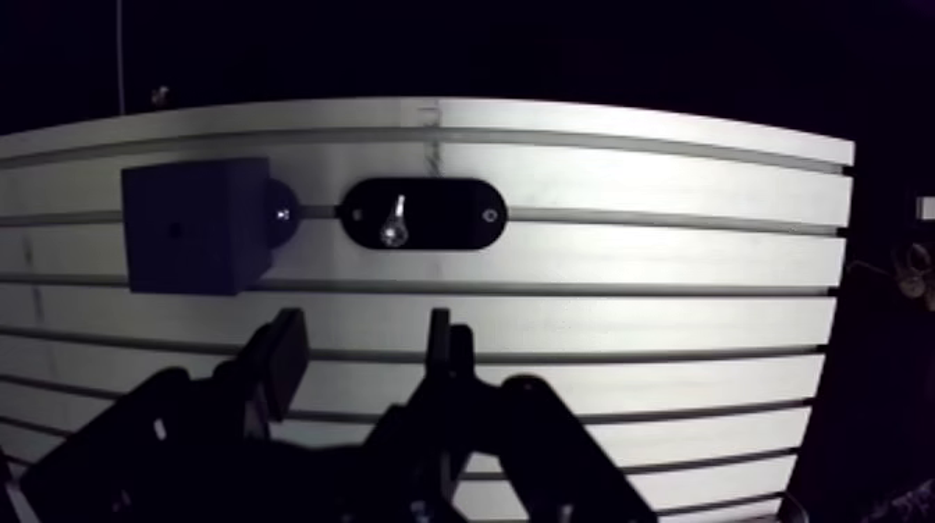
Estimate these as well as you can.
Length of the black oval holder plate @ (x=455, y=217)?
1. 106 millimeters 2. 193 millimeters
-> 1.
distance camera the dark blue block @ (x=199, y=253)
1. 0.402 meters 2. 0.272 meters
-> 2.
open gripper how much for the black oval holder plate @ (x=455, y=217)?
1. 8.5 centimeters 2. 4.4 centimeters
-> 2.
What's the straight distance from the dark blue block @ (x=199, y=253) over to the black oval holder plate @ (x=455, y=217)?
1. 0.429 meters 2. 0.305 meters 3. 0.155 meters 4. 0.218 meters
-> 3.
